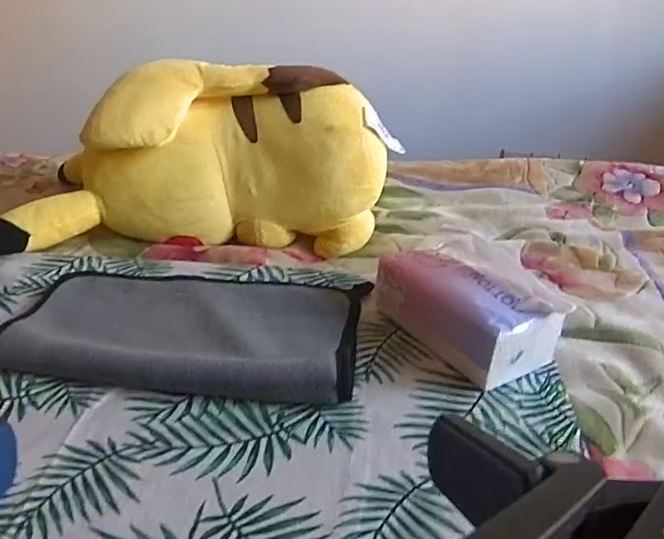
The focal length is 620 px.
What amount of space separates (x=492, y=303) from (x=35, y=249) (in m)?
0.52

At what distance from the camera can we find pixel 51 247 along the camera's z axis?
2.294 feet

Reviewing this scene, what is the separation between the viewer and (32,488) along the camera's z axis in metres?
0.35

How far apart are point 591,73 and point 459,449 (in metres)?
1.74

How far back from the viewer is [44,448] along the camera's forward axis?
382mm

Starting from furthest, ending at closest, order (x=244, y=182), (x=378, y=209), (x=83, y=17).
1. (x=83, y=17)
2. (x=378, y=209)
3. (x=244, y=182)

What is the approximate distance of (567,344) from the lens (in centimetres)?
57.8

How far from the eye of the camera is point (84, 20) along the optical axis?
1.65m

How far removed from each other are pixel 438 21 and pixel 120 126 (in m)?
1.17

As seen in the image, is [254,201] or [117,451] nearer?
[117,451]

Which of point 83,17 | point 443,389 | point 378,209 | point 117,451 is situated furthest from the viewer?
point 83,17

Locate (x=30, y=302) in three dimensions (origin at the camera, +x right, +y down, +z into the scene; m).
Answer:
(-0.293, 0.033, 0.564)

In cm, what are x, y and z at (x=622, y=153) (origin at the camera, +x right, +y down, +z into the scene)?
(86.2, -33.3, 167.8)

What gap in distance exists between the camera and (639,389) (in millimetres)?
516

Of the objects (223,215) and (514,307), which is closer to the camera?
(514,307)

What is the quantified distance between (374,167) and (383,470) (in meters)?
0.42

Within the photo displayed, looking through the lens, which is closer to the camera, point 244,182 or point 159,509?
point 159,509

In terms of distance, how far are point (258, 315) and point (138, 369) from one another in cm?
13.1

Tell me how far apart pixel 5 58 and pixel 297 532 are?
1.90m

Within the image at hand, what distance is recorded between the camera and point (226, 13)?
64.15 inches

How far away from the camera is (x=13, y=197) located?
0.87m

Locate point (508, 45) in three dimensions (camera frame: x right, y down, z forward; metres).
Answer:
(0.499, -0.604, 1.597)

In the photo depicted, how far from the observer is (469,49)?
1.62m
